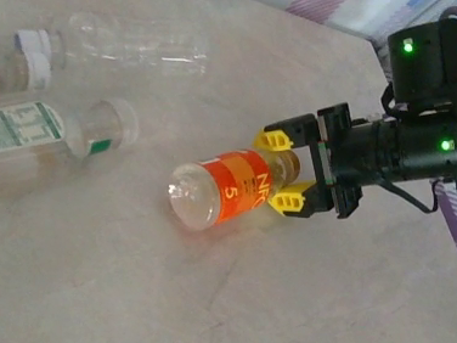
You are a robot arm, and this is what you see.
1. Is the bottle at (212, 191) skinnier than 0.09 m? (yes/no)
Yes.
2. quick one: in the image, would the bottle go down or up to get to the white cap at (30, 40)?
Up.
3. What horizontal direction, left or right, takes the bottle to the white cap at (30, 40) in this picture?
Left.
